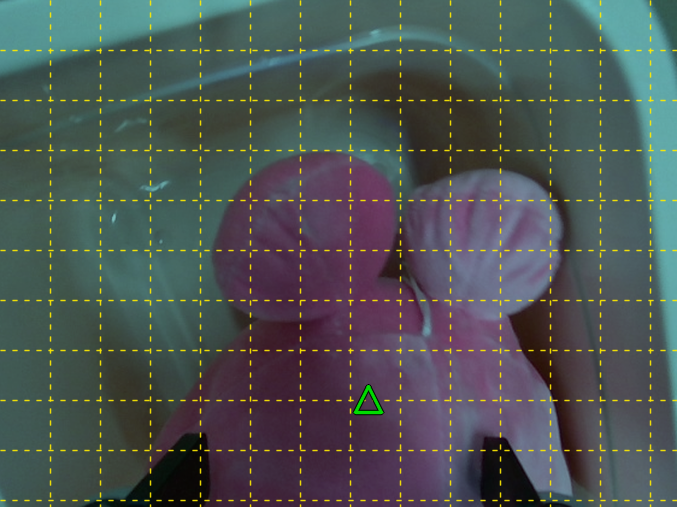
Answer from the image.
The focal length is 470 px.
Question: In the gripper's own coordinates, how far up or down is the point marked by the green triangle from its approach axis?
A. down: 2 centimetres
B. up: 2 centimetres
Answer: B

